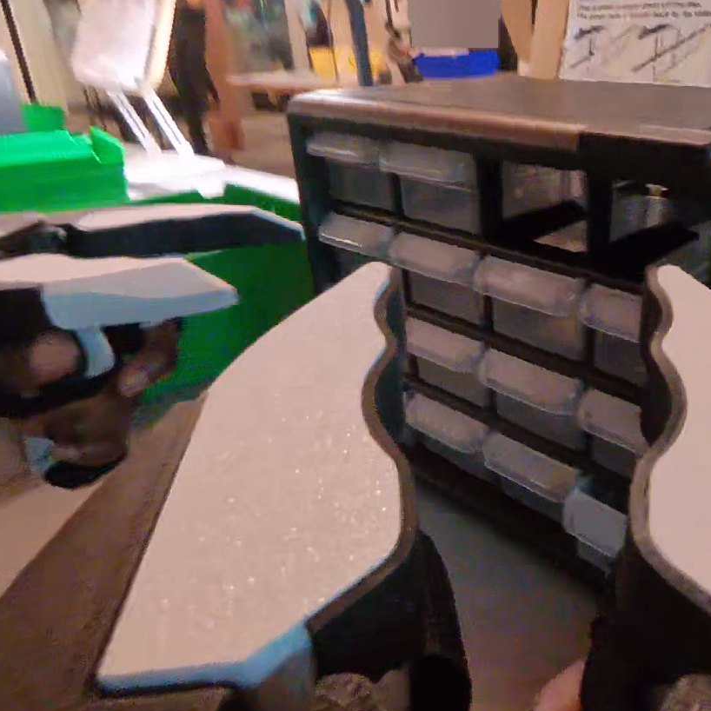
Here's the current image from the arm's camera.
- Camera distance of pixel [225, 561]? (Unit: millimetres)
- 78 mm
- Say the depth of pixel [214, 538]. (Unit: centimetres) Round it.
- 8 cm
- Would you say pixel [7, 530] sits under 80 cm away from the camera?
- yep
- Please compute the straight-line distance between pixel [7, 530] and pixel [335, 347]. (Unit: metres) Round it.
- 0.40 m
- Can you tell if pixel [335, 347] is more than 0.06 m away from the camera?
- yep
